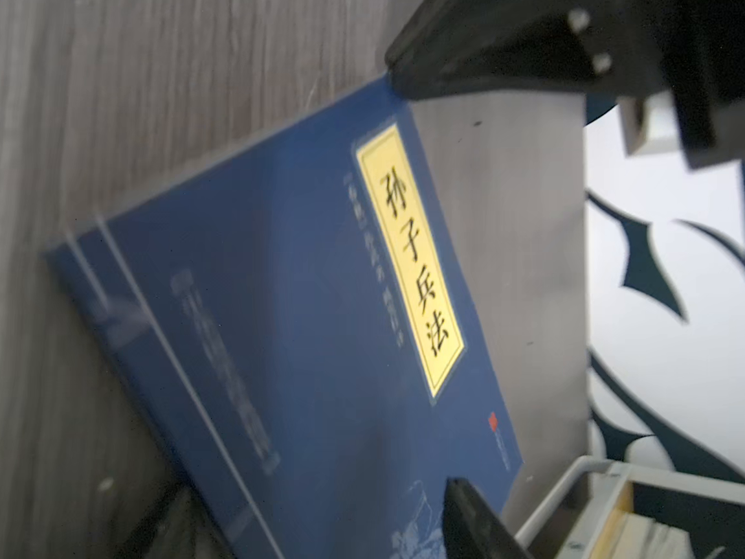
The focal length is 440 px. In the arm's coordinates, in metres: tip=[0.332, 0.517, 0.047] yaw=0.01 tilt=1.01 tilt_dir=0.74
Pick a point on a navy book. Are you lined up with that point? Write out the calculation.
Navy book: at (272, 296)
Where the gripper would land if lowered straight down: (278, 485)
Gap right in the image ≈ -0.004 m
Gap up in the image ≈ 0.042 m
Image right, in the arm's axes = (cos(yaw), sin(yaw)) = (cos(0.01), sin(0.01)) = (1.000, 0.010)
Image up, in the arm's axes = (-sin(yaw), cos(yaw)) = (-0.010, 1.000)
Move = gap right × image right + gap up × image up = -0.004 × (1.000, 0.010) + 0.042 × (-0.010, 1.000) = (-0.004, 0.042) m
Goal = tip + move = (0.332, 0.517) + (-0.004, 0.042) = (0.328, 0.559) m
Length of the move = √((-0.004)² + 0.042²) = 0.042 m
Lined up (within 0.02 m)? 0.042 ≥ 0.02, so no
